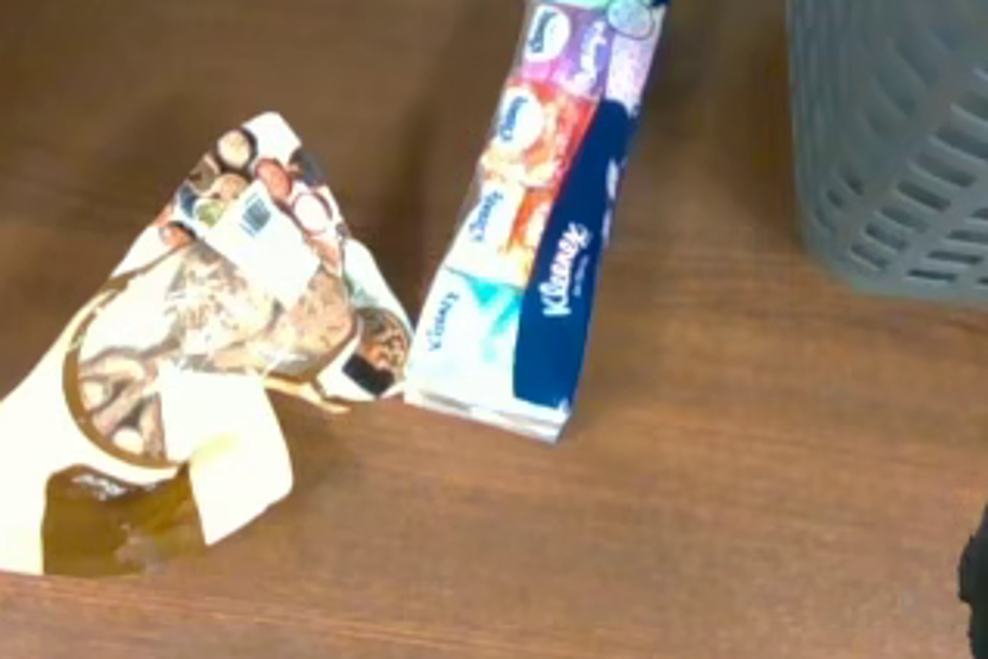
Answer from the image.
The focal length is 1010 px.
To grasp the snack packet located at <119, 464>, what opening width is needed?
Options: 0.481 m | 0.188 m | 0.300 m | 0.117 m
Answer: 0.117 m
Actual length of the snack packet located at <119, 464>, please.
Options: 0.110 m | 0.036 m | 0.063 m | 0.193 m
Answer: 0.193 m
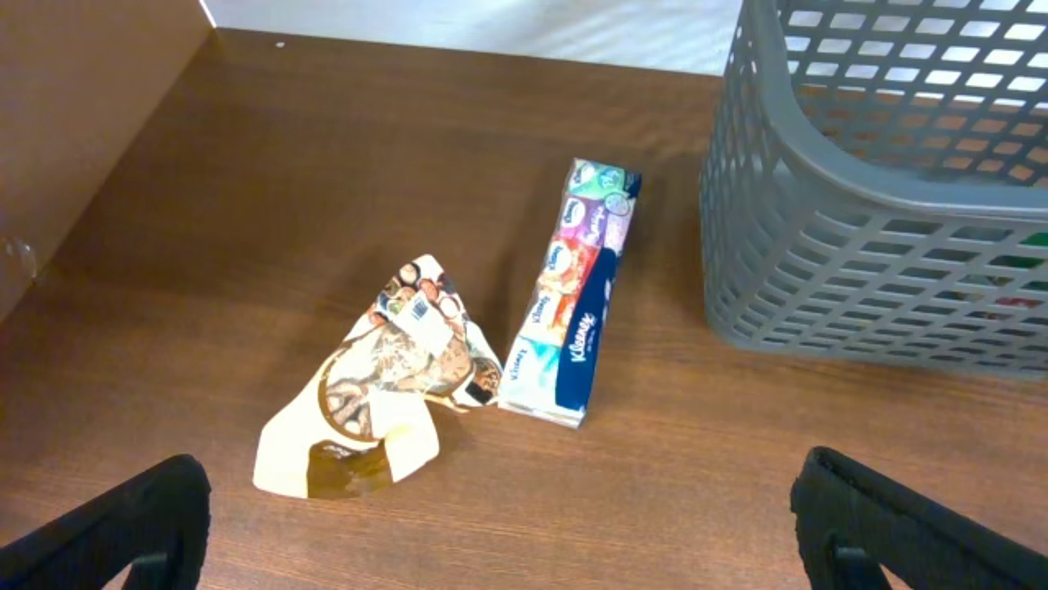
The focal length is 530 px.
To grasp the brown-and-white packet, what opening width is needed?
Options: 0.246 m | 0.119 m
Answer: 0.119 m
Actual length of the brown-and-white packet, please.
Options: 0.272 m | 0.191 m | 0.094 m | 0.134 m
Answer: 0.191 m
